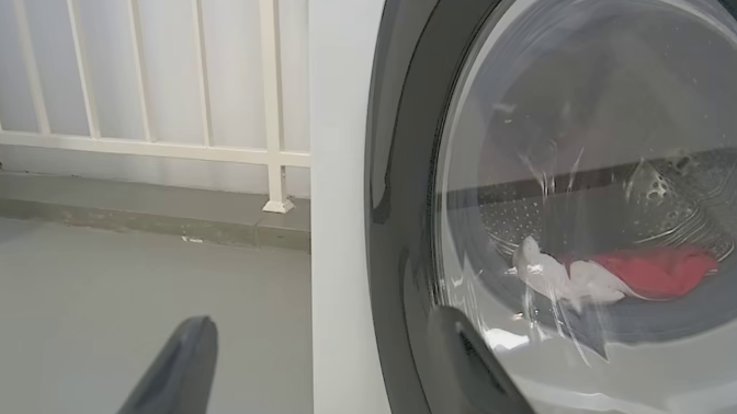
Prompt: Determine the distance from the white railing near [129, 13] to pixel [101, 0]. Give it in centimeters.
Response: That's roughly 9 centimeters.

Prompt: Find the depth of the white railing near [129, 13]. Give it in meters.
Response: Its depth is about 1.13 meters.

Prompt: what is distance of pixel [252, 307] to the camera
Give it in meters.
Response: Maybe 1.05 meters.

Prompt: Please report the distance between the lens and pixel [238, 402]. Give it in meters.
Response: I'd estimate 0.80 meters.

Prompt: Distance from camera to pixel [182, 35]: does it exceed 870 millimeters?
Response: Yes

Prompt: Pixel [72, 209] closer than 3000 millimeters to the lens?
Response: Yes

